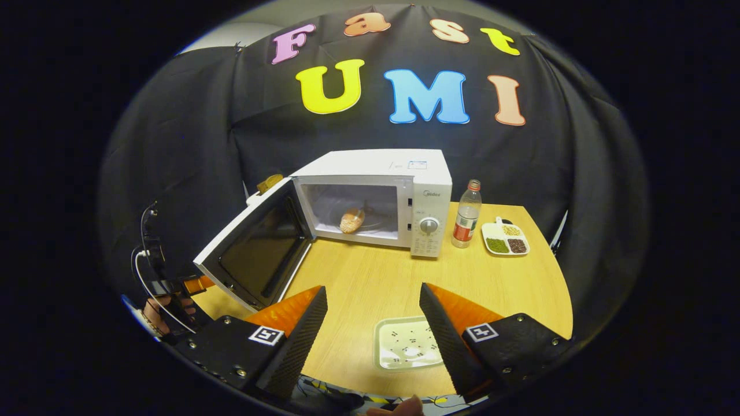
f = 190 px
[INFO] lens-to-surface at (417, 121) distance: 64.1 cm
[INFO] the surface at (336, 248) depth from viewpoint: 54.2 cm
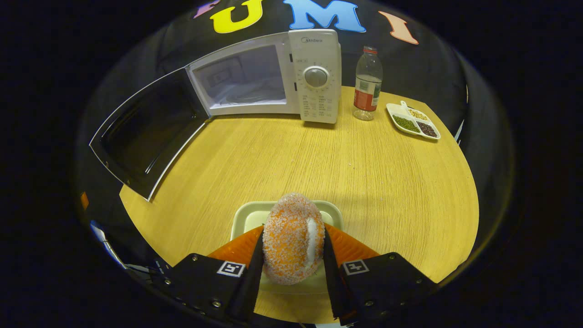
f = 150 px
[INFO] lens-to-surface at (321, 259) distance: 9.6 cm
[INFO] the surface at (248, 197) depth from viewpoint: 22.1 cm
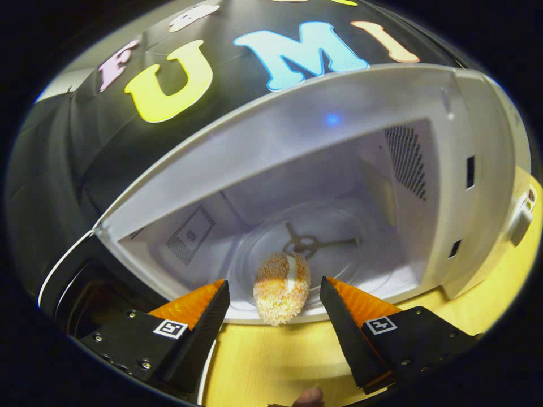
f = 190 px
[INFO] lens-to-surface at (194, 128) distance: 44.3 cm
[INFO] the surface at (188, 312) depth from viewpoint: 8.2 cm
